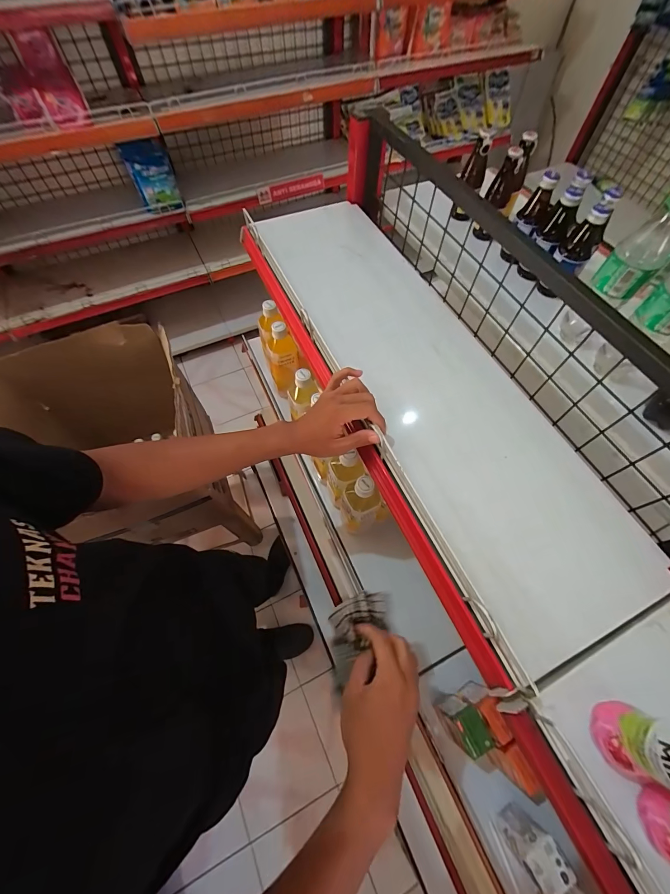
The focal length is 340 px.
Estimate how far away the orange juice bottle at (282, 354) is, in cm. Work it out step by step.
Endpoints: (281, 320), (285, 396)
Physical span ≈ 17.3 cm
Apparent span = √((285 - 281)² + (396 - 320)²) = 76 px
Distance = focal length · physical span / apparent span = 340 · 17.3 / 76 = 77.4 cm
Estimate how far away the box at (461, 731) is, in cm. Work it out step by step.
Endpoints: (445, 695), (485, 755)
Physical span ≈ 11.0 cm
Apparent span = √((485 - 445)² + (755 - 695)²) = 72 px
Distance = focal length · physical span / apparent span = 340 · 11.0 / 72 = 51.9 cm
